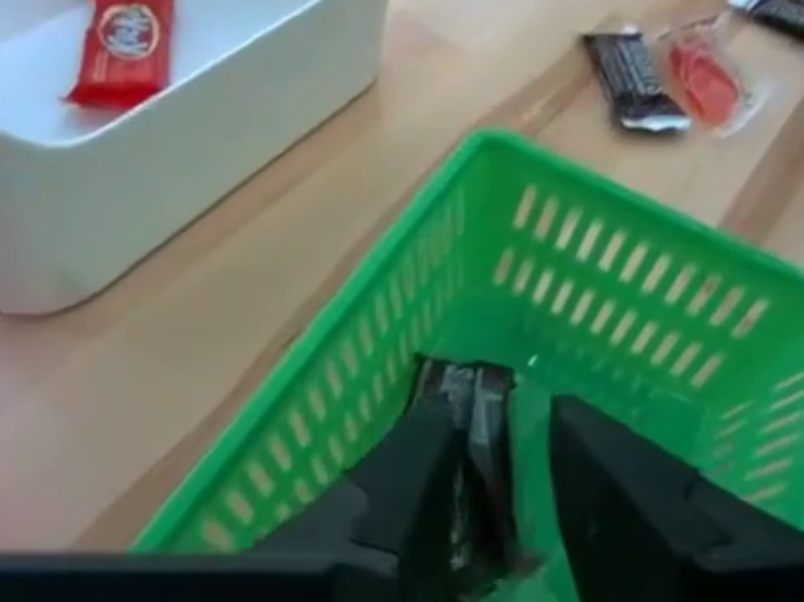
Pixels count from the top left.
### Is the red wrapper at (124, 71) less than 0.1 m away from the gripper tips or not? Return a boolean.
false

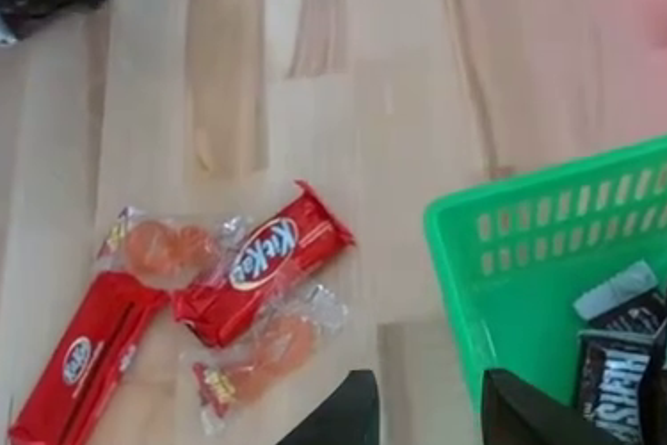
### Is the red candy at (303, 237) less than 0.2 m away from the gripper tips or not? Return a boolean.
true

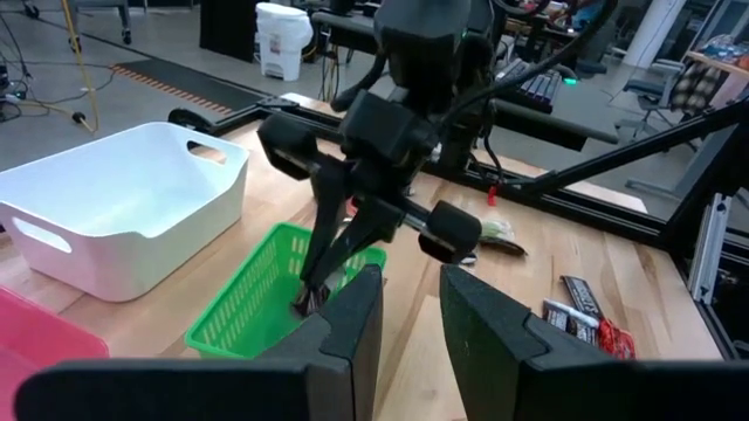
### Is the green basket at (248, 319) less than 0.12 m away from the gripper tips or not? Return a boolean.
false

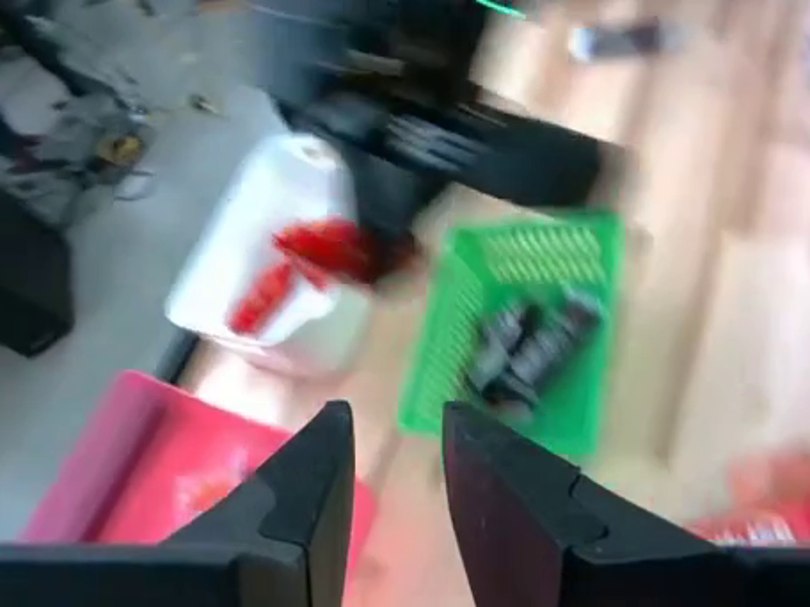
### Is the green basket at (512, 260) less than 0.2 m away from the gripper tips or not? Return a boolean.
false

